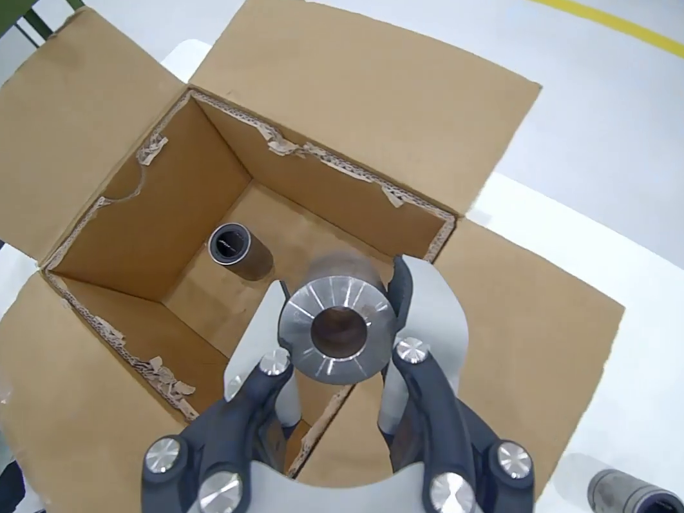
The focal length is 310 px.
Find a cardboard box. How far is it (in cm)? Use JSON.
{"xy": [347, 104], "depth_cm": 25.1}
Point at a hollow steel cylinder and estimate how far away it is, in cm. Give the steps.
Position in the image: (333, 336)
Edges: (280, 342), (388, 301)
Apparent size = sqrt((388 - 280)**2 + (342 - 301)**2) = 116 px
Real size ~ 3.6 cm
Depth = focal length * real size / apparent size = 310 * 3.6 / 116 = 9.6 cm
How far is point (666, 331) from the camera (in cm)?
31.4
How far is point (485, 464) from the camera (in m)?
0.072
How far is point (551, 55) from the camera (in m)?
1.198
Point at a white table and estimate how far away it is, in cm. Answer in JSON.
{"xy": [656, 341], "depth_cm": 31.3}
